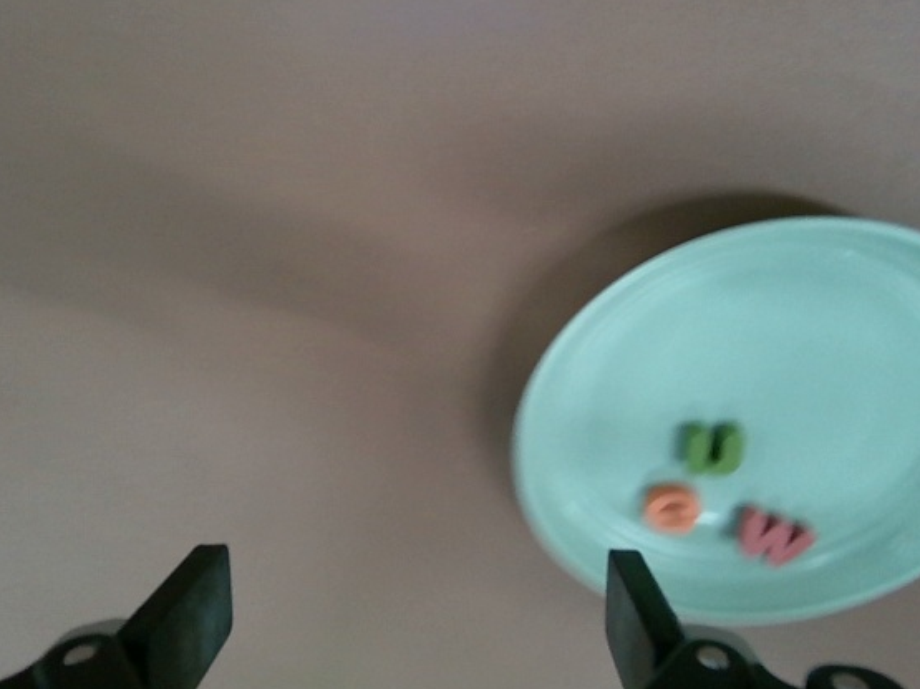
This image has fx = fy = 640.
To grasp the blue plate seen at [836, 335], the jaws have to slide right.
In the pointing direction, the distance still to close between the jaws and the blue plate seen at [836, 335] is 9 centimeters.
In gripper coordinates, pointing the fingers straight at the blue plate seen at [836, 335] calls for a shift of 15 centimeters right and 5 centimeters up.
